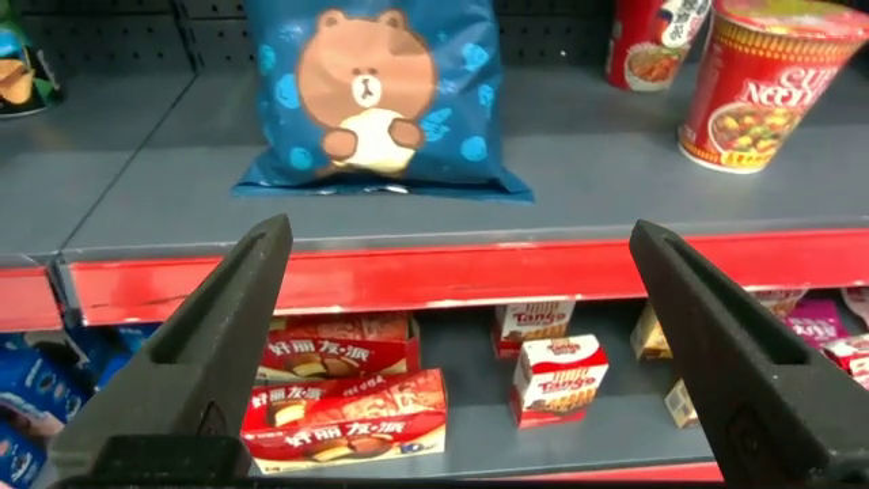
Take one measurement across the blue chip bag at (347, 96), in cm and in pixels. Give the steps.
Physical span ≈ 15.9 cm
Edge pixels: (258, 94), (497, 100)
Apparent span = √((497 - 258)² + (100 - 94)²) = 239 px
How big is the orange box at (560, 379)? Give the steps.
Physical span ≈ 11.4 cm
Edge pixels: (514, 385), (603, 375)
Apparent span = √((603 - 514)² + (385 - 375)²) = 90 px
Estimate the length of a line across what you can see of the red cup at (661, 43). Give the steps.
Physical span ≈ 7.2 cm
Edge pixels: (612, 35), (688, 48)
Apparent span = √((688 - 612)² + (48 - 35)²) = 77 px
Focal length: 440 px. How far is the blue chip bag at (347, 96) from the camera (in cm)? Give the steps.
Depth = focal length · physical span / apparent span = 440 · 15.9 / 239 = 29.3 cm
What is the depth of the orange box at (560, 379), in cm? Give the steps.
Depth = focal length · physical span / apparent span = 440 · 11.4 / 90 = 55.7 cm
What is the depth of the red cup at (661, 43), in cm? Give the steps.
Depth = focal length · physical span / apparent span = 440 · 7.2 / 77 = 41.1 cm
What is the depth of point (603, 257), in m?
0.295
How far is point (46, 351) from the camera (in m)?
0.584
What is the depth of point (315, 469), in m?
0.565
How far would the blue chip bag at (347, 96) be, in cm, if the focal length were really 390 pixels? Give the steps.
Depth = focal length · physical span / apparent span = 390 · 15.9 / 239 = 25.9 cm
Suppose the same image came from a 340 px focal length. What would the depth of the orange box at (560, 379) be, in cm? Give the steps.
Depth = focal length · physical span / apparent span = 340 · 11.4 / 90 = 43.1 cm
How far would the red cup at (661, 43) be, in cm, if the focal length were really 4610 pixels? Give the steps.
Depth = focal length · physical span / apparent span = 4610 · 7.2 / 77 = 431.1 cm
